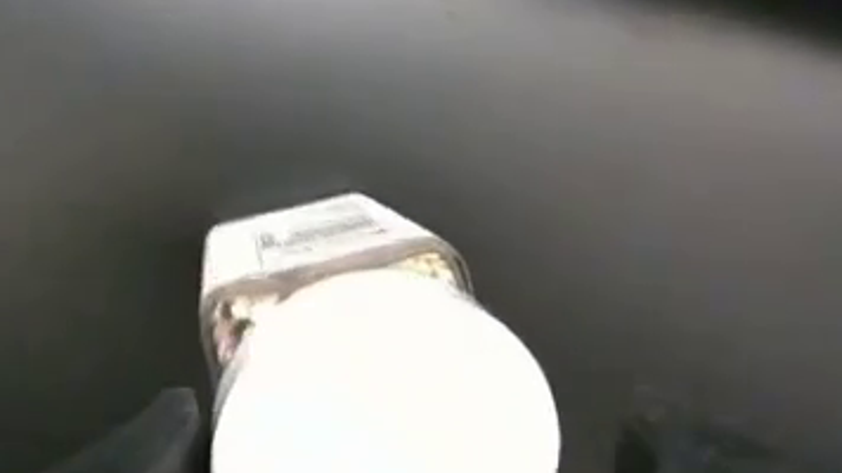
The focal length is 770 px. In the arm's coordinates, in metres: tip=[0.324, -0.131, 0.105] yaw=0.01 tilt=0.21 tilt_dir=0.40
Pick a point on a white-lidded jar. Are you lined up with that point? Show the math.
White-lidded jar: at (384, 445)
Going straight down, the gripper lands at: (409, 429)
Error right in the picture ≈ -0.008 m
Error up in the picture ≈ 0.007 m (measured in the arm's xy plane; from this camera angle, the point appears below the landing spot)
Picture right, in the arm's axes = (cos(yaw), sin(yaw)) = (cos(0.01), sin(0.01)) = (1.000, 0.010)
Picture up, in the arm's axes = (-sin(yaw), cos(yaw)) = (-0.010, 1.000)
Move = error right × picture right + error up × picture up = -0.008 × (1.000, 0.010) + 0.007 × (-0.010, 1.000) = (-0.008, 0.007) m
Goal = tip + move = (0.324, -0.131) + (-0.008, 0.007) = (0.316, -0.124) m
Length of the move = √((-0.008)² + 0.007²) = 0.011 m
Lined up (within 0.02 m)? 0.011 < 0.02, so yes
